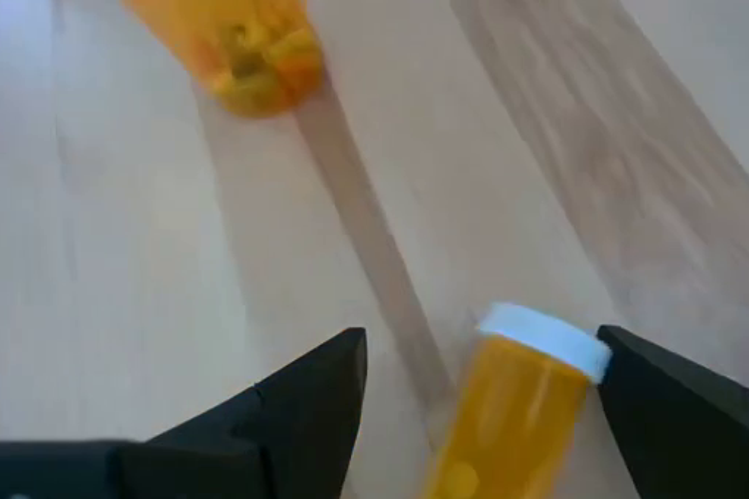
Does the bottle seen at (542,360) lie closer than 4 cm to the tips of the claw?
yes
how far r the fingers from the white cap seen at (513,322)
17 mm
